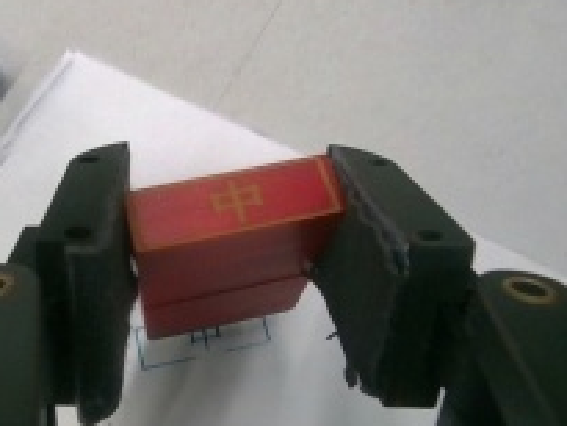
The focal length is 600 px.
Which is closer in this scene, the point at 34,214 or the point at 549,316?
the point at 549,316

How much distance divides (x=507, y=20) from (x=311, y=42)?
2.45 inches

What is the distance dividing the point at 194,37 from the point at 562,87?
107 mm

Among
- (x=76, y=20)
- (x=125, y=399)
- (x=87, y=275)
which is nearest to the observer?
(x=87, y=275)

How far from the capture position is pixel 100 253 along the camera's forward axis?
0.07 metres

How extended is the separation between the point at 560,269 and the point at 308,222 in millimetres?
100

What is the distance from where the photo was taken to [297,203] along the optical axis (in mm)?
85

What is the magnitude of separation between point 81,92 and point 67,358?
101 millimetres

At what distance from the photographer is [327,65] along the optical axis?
0.581 feet

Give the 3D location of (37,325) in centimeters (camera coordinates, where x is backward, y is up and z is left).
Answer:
(-6.2, -1.2, 2.7)

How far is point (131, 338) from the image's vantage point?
131 millimetres

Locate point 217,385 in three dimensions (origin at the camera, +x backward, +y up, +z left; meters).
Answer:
(-0.131, -0.038, 0.015)

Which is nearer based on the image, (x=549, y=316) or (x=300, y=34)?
(x=549, y=316)

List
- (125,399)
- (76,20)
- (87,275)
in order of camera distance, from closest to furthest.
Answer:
(87,275), (125,399), (76,20)

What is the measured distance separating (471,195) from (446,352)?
92 millimetres

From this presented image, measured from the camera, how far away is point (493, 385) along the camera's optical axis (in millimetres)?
70

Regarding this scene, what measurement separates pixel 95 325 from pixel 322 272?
1.58 inches

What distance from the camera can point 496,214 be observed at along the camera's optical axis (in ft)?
0.54

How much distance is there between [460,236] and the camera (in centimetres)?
7.9

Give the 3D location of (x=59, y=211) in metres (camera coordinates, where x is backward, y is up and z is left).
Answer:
(-0.076, 0.000, 0.030)

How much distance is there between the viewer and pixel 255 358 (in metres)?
0.14

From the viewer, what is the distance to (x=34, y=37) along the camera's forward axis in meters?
0.16

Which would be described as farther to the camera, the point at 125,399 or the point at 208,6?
the point at 208,6
